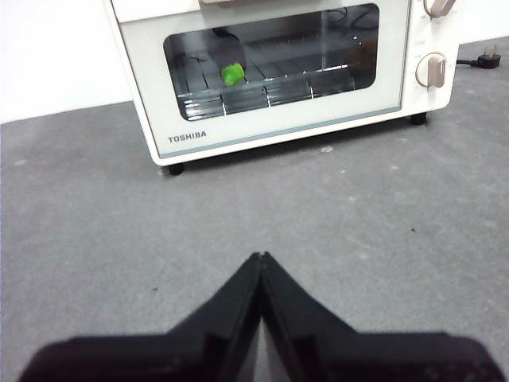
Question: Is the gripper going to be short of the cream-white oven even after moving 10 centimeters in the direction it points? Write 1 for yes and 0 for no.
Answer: 1

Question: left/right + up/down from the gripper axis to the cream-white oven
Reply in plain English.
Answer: Move the gripper 3.2 centimeters left and 5.2 centimeters up.

